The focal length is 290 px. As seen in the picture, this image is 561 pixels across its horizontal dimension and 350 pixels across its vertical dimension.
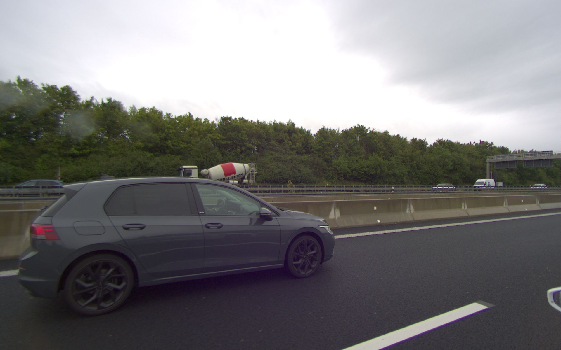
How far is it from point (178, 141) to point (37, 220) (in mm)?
44247

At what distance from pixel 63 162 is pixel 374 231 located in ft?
135

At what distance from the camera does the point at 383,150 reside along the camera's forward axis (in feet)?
215

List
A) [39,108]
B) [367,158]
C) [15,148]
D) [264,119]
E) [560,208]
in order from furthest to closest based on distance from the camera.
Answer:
1. [367,158]
2. [264,119]
3. [39,108]
4. [15,148]
5. [560,208]

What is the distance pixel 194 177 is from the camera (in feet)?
99.0

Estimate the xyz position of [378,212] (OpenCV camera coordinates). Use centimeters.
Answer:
(325, 115, 974)

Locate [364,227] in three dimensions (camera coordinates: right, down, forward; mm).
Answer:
(2456, 1445, 8613)

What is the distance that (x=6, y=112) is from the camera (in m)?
34.7

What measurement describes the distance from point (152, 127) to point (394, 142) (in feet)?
166

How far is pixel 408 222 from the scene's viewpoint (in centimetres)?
989

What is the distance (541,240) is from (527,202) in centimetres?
1032

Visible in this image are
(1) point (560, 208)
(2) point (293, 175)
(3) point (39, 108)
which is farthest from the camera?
(2) point (293, 175)

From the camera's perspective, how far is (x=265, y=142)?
2185 inches

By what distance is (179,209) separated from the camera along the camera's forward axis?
345cm

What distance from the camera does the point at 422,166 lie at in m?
68.4

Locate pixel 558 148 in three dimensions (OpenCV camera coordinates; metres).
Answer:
(61.98, -6.08, 64.64)

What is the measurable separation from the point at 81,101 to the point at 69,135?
476cm

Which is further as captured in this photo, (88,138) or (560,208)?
(88,138)

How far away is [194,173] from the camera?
30.2 metres

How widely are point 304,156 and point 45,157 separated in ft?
127

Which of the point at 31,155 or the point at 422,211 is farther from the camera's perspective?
the point at 31,155

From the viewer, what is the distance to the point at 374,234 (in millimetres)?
7642
